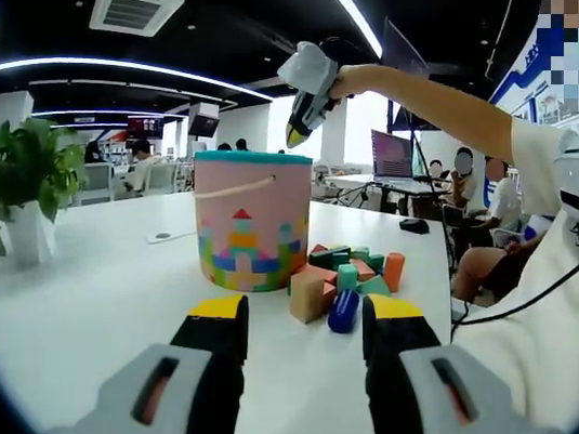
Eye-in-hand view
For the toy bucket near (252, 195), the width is 16.8 centimetres.
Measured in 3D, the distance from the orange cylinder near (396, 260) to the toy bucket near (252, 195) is 23.3 centimetres.
